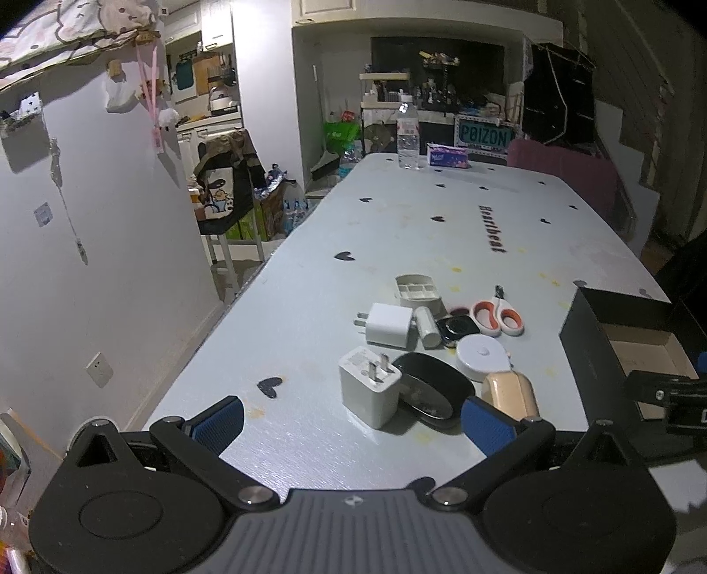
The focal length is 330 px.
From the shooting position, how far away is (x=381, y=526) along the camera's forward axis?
2.04 inches

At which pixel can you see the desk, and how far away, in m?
(442, 230), 0.538 m

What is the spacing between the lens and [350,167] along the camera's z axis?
6.793 feet

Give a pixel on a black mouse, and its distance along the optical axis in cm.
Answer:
(431, 390), 24.8 cm

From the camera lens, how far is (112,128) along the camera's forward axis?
0.70m

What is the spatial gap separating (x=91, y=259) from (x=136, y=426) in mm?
637

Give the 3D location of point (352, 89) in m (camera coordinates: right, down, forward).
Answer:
(-0.006, -1.709, 1.980)

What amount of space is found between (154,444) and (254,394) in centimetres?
21.0

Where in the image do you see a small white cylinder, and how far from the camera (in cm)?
[426,326], 31.8 cm

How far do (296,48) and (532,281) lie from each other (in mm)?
2102

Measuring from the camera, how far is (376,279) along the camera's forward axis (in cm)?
42.2

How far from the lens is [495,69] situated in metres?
1.58

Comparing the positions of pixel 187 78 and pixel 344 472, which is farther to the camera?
pixel 187 78

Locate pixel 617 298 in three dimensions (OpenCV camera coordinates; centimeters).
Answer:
(28.6, -2.6, 27.2)

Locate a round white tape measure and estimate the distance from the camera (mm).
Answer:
(481, 355), 291 mm

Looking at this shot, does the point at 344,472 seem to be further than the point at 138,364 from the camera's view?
No

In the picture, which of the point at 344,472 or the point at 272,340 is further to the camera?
the point at 272,340

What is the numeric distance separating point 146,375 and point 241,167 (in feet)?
3.38

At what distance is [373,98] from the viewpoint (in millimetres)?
1730

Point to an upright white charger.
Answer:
[369,387]

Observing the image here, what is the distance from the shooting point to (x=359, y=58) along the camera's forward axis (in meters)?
1.80

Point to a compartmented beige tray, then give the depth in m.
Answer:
(418, 289), 0.379 m

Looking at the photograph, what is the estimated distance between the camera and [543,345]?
318mm
